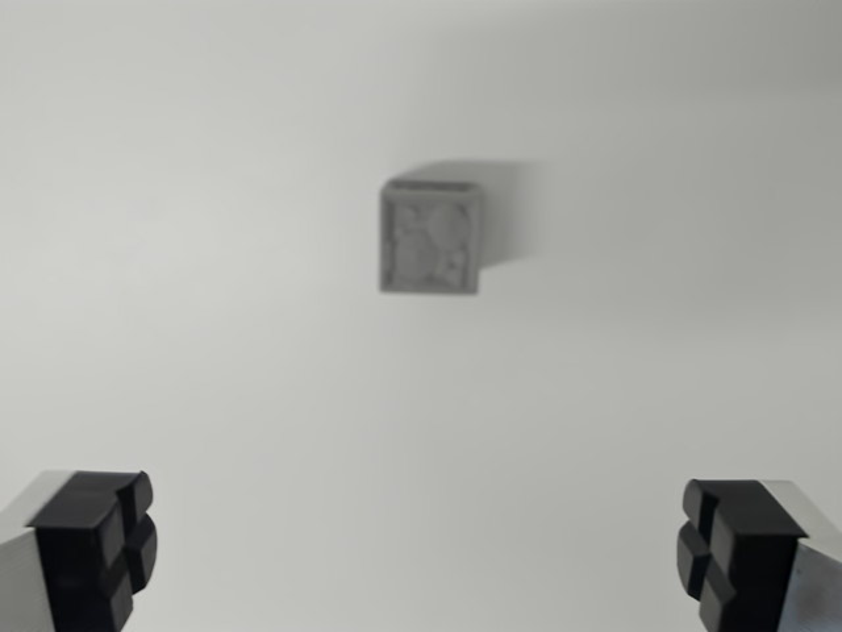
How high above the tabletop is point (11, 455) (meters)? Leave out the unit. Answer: 0.000
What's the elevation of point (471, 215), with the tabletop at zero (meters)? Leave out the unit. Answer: 0.052
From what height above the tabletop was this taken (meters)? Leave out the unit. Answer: 0.398
